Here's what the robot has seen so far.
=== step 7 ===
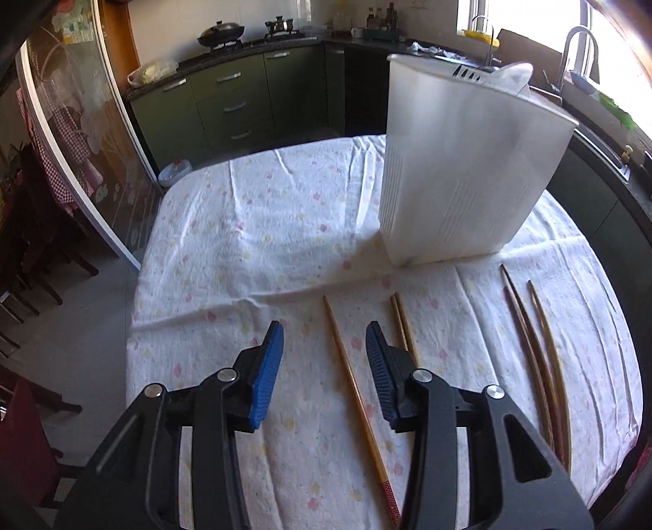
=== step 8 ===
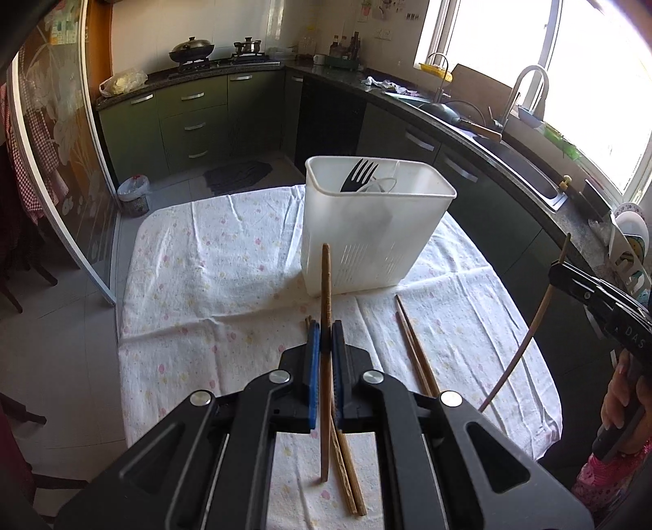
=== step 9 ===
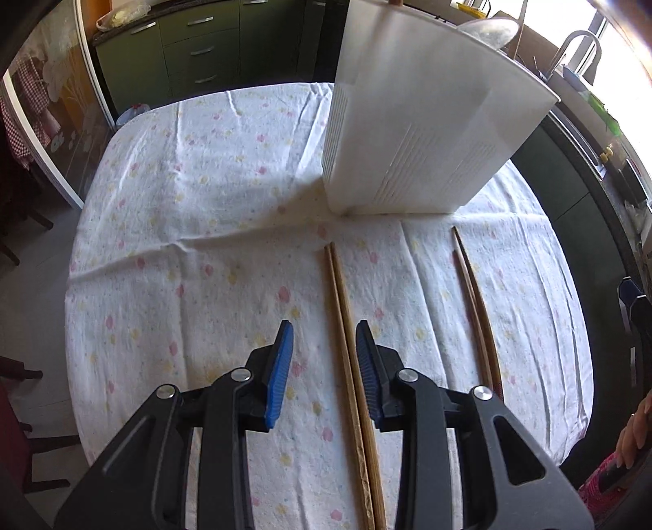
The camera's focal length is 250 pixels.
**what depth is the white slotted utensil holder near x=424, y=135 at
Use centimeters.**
12.4 centimetres.

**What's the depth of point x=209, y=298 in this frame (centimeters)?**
16.1 centimetres.

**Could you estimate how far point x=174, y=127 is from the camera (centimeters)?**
22.5 centimetres.

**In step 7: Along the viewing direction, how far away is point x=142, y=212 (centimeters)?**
109.3 centimetres.

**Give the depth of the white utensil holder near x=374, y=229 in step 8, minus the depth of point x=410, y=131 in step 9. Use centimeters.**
10.9 centimetres.

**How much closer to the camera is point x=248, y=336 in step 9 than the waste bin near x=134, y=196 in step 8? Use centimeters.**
106.6 centimetres.

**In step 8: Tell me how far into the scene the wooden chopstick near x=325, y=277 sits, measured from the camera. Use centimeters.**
14.2 centimetres.

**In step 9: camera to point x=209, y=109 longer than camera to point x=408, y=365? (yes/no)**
Yes.

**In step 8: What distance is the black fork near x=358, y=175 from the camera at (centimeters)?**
24.1 centimetres.

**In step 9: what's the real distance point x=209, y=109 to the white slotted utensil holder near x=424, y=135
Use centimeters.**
26.3 centimetres.

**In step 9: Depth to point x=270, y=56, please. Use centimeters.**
120.9 centimetres.

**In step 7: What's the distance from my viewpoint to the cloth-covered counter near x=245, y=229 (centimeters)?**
24.8 centimetres.

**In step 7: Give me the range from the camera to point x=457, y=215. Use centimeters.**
16.1 centimetres.

